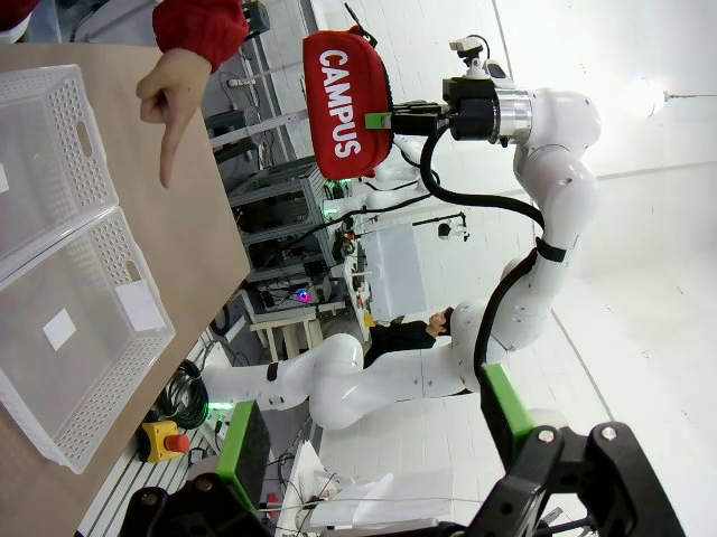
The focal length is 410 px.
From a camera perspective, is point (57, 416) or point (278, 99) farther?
point (278, 99)

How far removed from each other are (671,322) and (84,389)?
4.01 m

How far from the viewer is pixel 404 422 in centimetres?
294.0

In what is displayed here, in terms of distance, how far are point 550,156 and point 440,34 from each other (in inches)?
138.06

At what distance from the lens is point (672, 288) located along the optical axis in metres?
3.30

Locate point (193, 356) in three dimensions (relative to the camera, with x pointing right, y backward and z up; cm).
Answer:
(-40.8, -93.0, -20.2)

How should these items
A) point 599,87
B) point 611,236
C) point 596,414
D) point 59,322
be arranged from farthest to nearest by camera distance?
1. point 611,236
2. point 599,87
3. point 596,414
4. point 59,322

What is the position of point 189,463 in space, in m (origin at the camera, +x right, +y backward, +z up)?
(-0.384, -0.798, -0.429)

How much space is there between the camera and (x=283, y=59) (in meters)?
3.64

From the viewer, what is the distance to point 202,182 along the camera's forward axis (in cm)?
86.5

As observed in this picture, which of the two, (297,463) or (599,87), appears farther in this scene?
(599,87)

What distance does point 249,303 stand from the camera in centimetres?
293.1

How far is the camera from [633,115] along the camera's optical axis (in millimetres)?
3291

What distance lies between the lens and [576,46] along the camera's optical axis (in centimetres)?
311.3

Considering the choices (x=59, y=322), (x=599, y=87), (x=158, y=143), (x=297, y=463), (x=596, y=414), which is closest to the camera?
(x=59, y=322)

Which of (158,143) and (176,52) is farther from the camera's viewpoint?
(158,143)

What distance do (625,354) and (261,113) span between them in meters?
4.00

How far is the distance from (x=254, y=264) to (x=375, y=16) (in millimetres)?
2538

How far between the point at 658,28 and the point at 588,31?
2.959 feet

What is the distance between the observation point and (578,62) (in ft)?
10.43

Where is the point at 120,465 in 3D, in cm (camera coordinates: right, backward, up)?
(-44.0, -59.9, -35.3)

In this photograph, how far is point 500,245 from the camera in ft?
13.42

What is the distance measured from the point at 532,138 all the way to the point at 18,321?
704 millimetres
